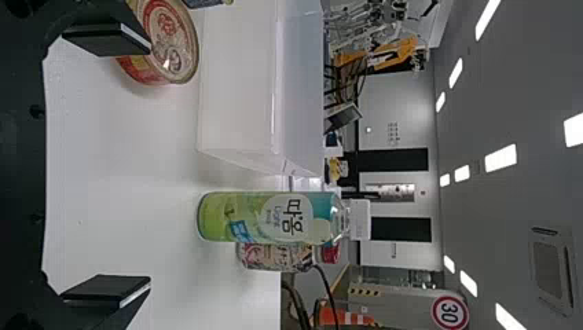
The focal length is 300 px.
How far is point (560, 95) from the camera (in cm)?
293.6
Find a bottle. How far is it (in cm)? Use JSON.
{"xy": [264, 217], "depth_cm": 28.5}
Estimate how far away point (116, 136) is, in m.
0.22
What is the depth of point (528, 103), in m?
3.44
